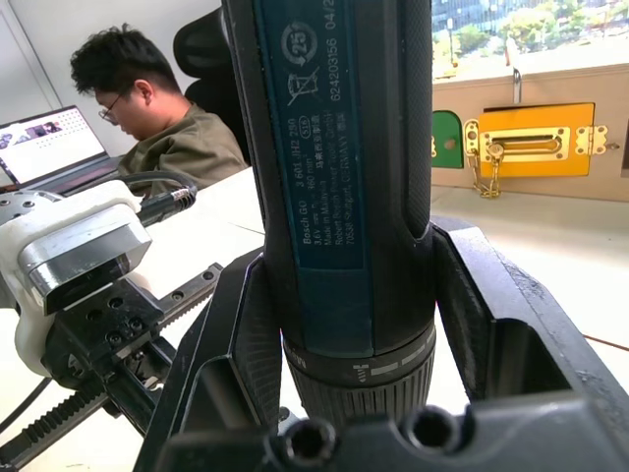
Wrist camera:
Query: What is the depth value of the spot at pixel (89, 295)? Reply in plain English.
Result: About 6.6 inches.
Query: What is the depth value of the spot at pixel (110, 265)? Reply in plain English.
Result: About 6.0 inches.
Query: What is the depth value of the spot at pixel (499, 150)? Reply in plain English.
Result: About 15.3 inches.
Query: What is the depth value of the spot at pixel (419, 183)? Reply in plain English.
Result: About 2.8 inches.
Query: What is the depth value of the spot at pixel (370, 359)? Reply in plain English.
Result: About 3.2 inches.
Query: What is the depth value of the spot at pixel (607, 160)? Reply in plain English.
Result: About 13.7 inches.
